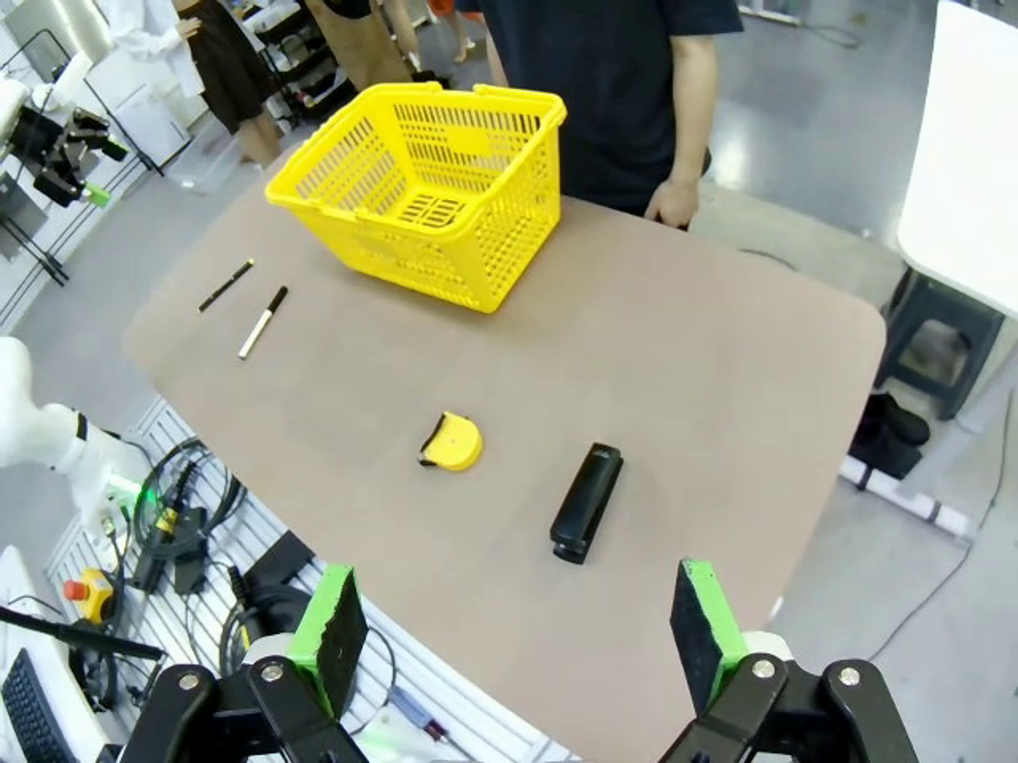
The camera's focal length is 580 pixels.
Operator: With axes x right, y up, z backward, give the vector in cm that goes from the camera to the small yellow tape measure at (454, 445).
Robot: (-6.0, -5.6, -62.3)
